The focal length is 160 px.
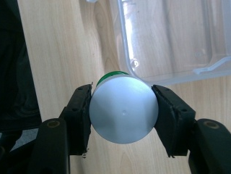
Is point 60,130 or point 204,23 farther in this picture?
point 204,23

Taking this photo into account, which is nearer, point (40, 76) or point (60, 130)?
point (60, 130)

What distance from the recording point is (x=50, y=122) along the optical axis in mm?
68

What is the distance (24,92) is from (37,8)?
0.603 feet

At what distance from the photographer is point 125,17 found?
0.900 feet

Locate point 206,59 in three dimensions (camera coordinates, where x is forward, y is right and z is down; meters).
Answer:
(0.298, 0.168, -0.052)

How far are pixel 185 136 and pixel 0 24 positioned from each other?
13.75 inches

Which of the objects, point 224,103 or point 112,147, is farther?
point 224,103

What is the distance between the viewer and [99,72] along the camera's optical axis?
0.28 m

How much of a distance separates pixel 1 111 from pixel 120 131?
14.56 inches

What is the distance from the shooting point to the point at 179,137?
74 millimetres

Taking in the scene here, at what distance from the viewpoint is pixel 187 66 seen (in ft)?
0.97

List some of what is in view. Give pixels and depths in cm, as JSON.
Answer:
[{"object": "white-capped bottle", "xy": [121, 110], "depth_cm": 8.7}]

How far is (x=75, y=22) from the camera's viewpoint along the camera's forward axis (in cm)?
26.5

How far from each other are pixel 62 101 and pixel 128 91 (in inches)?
8.39

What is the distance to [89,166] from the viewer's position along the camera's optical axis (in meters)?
0.28

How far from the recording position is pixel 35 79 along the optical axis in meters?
0.26

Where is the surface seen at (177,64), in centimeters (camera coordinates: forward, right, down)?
(29.2, 11.2, -4.0)
